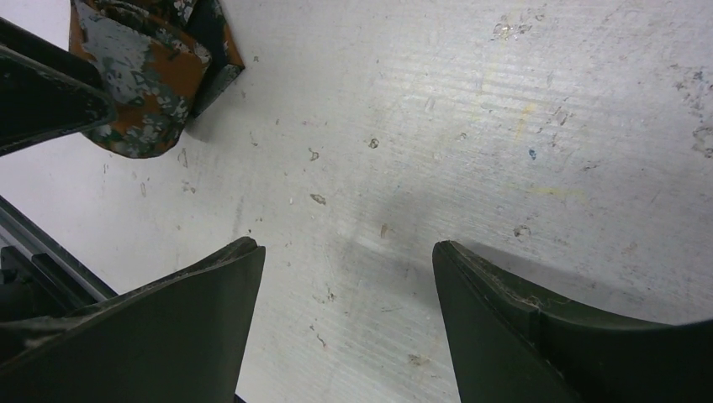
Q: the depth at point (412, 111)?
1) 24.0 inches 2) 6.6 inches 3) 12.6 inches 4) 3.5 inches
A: 2
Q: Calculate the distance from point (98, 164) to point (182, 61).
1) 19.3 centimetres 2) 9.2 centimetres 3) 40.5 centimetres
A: 1
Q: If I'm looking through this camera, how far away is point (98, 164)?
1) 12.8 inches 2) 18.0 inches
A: 1
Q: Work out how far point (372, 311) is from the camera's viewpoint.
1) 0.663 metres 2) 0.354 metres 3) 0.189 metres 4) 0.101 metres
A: 3
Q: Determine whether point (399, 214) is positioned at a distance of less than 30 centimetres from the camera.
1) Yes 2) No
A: 1
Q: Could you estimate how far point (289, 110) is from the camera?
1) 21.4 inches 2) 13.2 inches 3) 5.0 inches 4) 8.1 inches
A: 4
